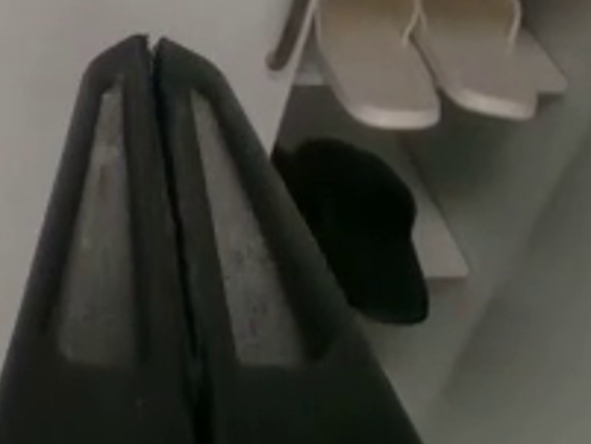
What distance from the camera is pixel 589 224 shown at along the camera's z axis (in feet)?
2.516

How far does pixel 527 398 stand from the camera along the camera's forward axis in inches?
33.84

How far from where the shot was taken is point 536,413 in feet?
2.795

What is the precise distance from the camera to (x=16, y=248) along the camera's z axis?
0.629 meters

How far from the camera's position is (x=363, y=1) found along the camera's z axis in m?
0.715

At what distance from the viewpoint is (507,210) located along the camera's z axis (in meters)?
0.844

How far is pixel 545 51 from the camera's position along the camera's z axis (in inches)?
31.38
